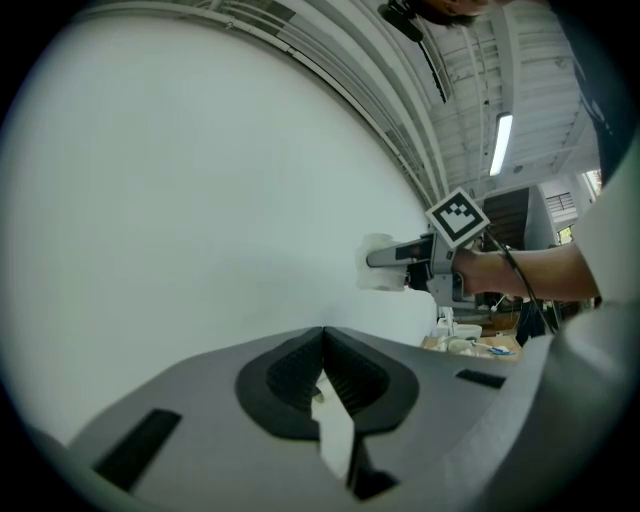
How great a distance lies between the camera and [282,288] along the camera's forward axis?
31.2 cm

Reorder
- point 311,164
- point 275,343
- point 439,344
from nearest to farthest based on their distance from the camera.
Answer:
point 275,343 < point 311,164 < point 439,344

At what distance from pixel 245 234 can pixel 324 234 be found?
225 millimetres

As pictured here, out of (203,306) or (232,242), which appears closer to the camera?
(203,306)

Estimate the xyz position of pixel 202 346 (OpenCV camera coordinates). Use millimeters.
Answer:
(-191, 149, 186)

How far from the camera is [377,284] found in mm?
242

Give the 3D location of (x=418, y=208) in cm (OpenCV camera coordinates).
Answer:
(138.1, -65.9, 186.2)

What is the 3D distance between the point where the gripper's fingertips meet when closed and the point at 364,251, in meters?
0.175

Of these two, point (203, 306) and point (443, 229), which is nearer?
point (443, 229)

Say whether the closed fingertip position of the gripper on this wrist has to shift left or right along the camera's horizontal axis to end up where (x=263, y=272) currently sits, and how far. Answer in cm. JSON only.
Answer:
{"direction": "left", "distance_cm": 12.2}

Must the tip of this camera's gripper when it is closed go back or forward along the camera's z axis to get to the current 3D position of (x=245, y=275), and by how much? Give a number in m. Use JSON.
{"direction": "forward", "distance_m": 0.154}

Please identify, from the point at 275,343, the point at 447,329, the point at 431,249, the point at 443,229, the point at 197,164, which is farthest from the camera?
the point at 447,329

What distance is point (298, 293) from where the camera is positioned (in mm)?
336

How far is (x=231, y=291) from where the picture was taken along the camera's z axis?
0.240 m

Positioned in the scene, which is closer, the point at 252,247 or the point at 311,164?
the point at 252,247

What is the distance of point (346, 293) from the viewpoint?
454 millimetres

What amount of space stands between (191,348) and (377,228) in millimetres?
772

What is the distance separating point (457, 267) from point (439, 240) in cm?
5.3

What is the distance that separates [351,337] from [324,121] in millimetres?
863

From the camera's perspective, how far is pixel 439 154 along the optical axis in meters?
1.188

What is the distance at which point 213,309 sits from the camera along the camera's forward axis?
0.213 metres

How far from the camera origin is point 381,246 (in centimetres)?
25.6

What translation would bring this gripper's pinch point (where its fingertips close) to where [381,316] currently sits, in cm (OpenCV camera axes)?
(25.1, 20.8, 47.9)

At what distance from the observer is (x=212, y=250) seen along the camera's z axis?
0.230 meters

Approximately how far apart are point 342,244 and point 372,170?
0.677m

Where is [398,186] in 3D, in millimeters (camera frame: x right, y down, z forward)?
(743, -655, 1273)

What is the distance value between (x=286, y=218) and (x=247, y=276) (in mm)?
164
